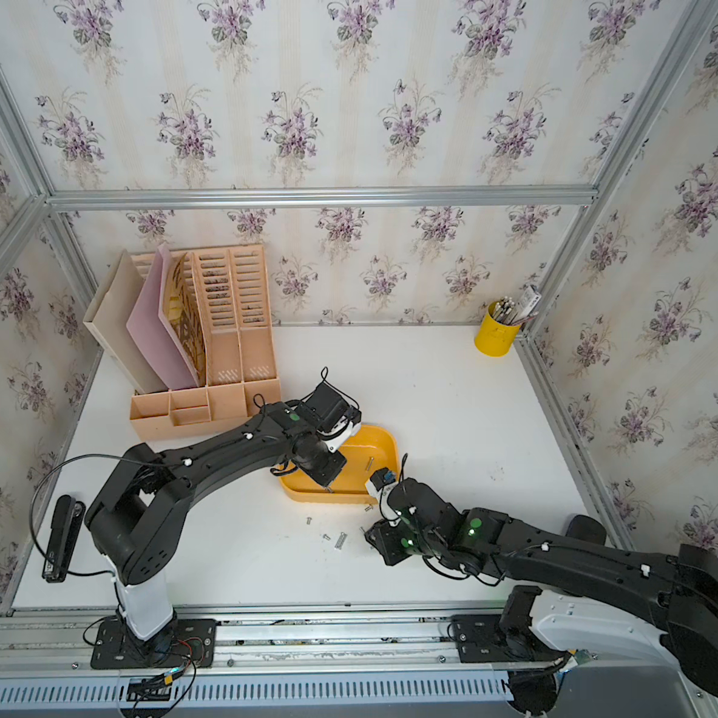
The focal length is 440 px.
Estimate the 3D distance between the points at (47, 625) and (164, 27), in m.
1.052
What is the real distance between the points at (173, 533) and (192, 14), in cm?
81.8
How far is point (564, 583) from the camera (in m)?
0.519
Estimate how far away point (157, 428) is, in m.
0.959
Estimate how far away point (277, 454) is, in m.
0.605
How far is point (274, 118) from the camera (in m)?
0.876
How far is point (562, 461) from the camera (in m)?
0.973
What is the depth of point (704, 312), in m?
0.770
